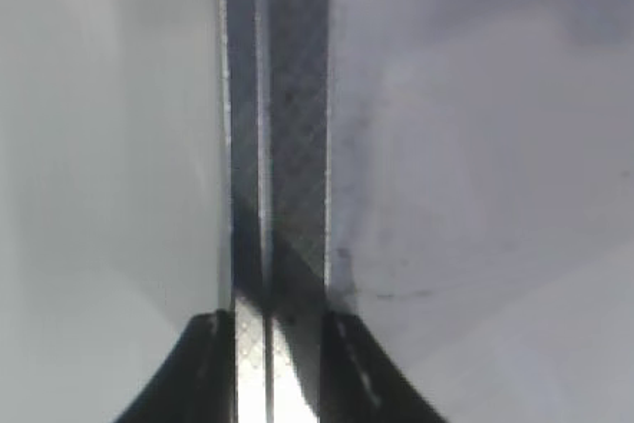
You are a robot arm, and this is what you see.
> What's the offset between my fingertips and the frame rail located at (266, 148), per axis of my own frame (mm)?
Left: 2 mm, up: 38 mm, forward: 4 mm.
